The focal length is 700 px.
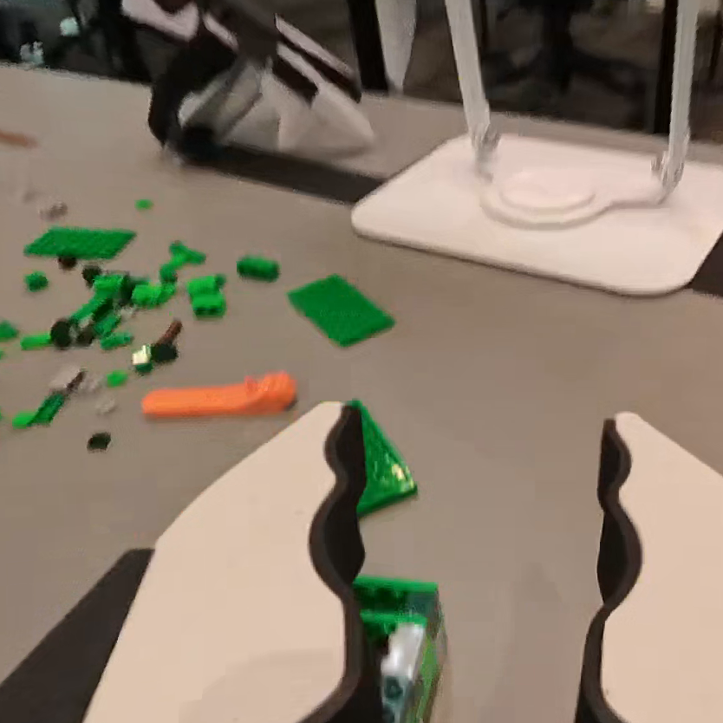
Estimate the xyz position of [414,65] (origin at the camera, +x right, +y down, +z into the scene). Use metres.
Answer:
(0.291, -1.254, 3.325)

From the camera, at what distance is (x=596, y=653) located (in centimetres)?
7.1

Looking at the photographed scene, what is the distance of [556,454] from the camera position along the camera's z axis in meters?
0.282

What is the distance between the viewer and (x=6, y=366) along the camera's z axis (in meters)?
0.411

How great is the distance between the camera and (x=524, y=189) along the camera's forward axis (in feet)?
1.527

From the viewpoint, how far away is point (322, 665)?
0.073 meters

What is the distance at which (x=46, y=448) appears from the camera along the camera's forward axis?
34.7cm

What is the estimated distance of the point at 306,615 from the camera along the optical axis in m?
0.080

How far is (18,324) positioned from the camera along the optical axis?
445 mm

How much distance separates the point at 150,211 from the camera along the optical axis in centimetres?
54.8
